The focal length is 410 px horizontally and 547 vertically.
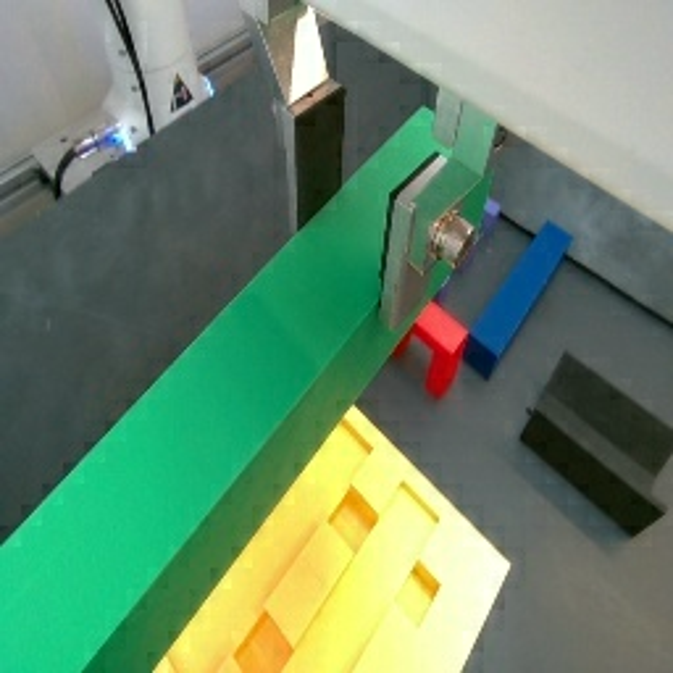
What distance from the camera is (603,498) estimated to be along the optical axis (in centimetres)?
39.2

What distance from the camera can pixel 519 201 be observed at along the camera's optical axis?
58.7 centimetres

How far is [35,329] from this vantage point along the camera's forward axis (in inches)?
14.31

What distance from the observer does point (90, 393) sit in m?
0.388

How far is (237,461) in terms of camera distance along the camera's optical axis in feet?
0.391

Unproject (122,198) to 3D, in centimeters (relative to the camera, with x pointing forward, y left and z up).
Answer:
(40.2, 20.3, 10.4)

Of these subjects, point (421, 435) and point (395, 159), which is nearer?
point (395, 159)

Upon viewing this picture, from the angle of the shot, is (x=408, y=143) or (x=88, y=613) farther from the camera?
(x=408, y=143)

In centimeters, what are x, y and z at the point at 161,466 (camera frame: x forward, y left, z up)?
(11.7, 4.7, -2.7)

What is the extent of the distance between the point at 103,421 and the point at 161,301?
104 millimetres

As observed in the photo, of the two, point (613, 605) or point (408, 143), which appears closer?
point (408, 143)

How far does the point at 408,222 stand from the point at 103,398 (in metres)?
0.376

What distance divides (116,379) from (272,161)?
25.3 cm

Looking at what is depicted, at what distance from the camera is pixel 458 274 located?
55.1 centimetres

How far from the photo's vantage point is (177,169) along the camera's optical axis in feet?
1.412

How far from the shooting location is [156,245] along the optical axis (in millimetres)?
421

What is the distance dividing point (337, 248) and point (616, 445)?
0.417 meters
